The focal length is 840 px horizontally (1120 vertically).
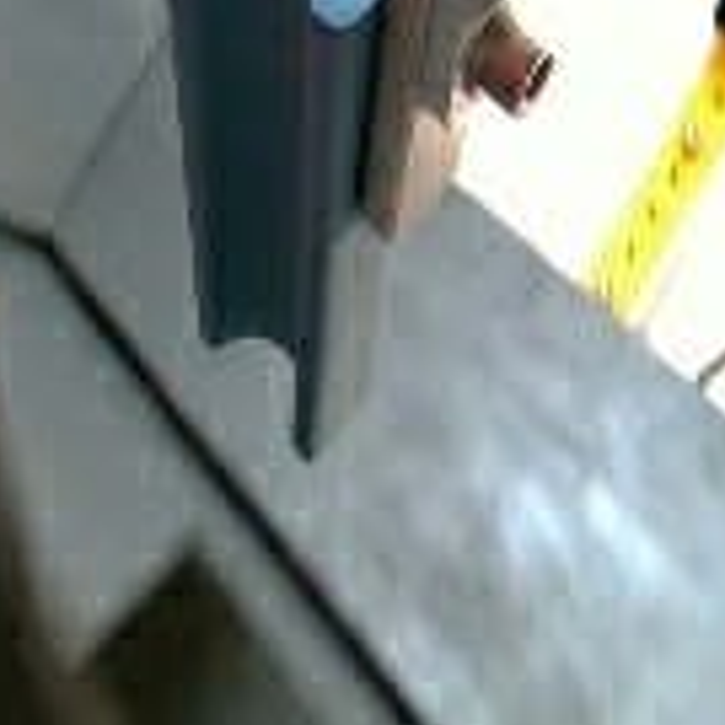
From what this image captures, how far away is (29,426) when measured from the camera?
279 millimetres

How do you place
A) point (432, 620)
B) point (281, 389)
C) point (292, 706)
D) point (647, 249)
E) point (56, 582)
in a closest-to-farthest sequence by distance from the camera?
point (292, 706) < point (56, 582) < point (432, 620) < point (281, 389) < point (647, 249)

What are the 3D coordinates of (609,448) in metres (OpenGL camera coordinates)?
(0.108, -0.028, -0.392)

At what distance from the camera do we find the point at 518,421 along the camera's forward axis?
0.392m

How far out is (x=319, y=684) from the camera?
11.87 inches

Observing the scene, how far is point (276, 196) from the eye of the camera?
158mm

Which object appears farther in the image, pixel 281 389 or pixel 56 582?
pixel 281 389

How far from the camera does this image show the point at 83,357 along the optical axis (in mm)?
358

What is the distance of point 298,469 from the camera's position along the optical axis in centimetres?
35.9

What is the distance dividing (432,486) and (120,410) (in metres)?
0.133

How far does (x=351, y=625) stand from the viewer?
0.329 meters

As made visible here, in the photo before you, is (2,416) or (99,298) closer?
(2,416)

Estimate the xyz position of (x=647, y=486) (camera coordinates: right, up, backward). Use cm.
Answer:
(12.1, -3.9, -38.4)

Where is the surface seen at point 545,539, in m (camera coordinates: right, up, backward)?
(0.073, -0.054, -0.362)

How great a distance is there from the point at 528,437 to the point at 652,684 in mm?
89

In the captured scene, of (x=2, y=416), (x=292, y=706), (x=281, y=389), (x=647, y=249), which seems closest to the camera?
(x=292, y=706)

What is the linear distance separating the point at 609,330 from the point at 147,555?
25.2 cm

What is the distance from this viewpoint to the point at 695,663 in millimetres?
345

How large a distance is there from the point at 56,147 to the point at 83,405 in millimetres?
142

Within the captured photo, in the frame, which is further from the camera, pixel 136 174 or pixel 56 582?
pixel 136 174

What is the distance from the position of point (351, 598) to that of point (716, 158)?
289mm

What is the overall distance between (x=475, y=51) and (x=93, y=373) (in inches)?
10.96

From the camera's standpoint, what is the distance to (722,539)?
1.235 ft
